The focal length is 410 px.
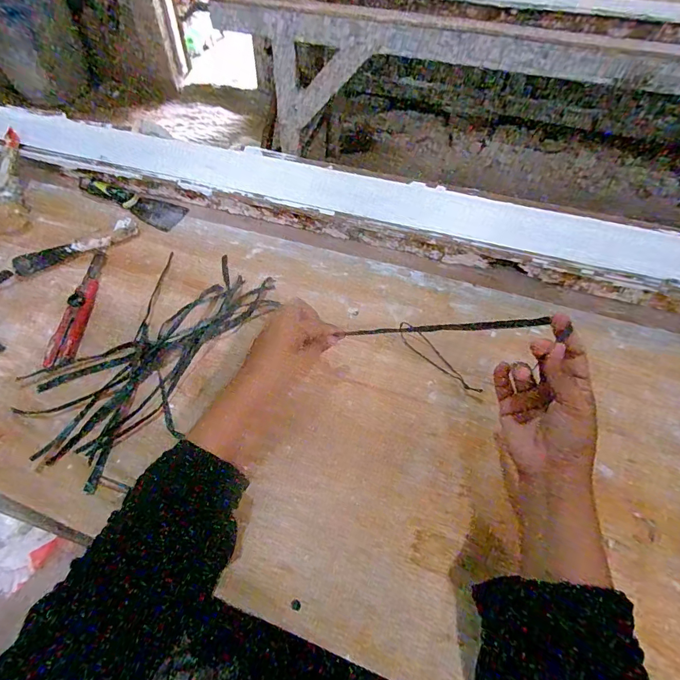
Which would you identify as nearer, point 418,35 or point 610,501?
point 610,501

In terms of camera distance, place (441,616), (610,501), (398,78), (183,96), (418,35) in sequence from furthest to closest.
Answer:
(183,96) → (398,78) → (418,35) → (610,501) → (441,616)

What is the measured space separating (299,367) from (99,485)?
0.228 m

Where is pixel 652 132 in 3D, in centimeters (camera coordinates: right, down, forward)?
(134.6, -90.6, 195.9)

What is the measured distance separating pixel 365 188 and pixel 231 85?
2.361 meters

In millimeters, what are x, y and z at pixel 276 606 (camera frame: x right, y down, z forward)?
(-56, 224, 345)

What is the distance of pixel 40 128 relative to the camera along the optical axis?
0.644 meters

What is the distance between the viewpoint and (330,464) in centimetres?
41.6

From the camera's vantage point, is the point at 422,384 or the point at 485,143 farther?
the point at 485,143

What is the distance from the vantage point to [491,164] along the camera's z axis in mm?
2250

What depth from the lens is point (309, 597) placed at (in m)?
0.352

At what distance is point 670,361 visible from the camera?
51.7cm

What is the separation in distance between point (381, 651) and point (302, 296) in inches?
14.78

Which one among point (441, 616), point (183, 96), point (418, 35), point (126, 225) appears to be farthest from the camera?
point (183, 96)

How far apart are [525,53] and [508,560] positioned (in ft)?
4.154

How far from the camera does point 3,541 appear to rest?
974 mm

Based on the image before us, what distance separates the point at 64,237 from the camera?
22.84 inches

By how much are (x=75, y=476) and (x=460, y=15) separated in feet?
4.461

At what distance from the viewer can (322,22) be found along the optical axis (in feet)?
3.812

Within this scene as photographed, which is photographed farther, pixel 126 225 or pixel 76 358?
pixel 126 225

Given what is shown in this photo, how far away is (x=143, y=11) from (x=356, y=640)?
2848mm

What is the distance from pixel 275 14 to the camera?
1167mm

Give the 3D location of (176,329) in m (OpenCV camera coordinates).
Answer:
(-0.200, -0.013, 0.478)
